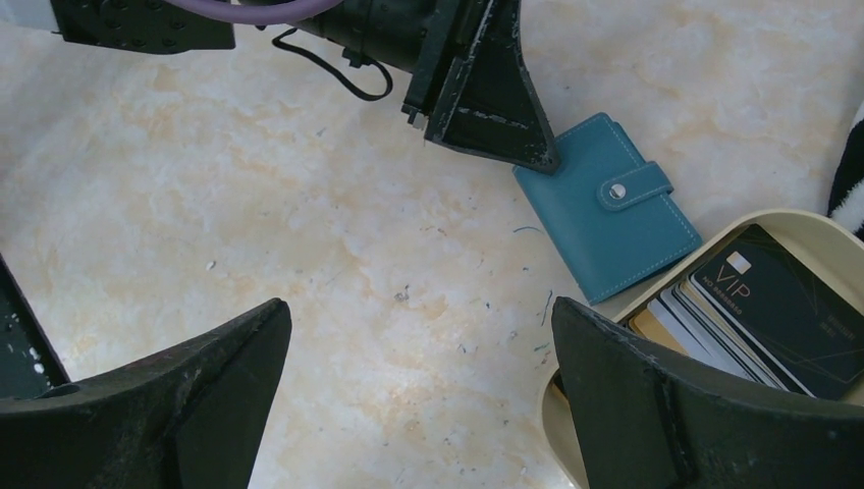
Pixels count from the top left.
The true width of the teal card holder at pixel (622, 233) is 7.8 centimeters.
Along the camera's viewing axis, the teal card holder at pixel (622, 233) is 26.8 centimeters out.
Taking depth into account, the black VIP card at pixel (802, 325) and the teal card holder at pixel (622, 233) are 10.0 centimeters apart.
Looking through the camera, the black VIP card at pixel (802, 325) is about 22.5 centimeters away.
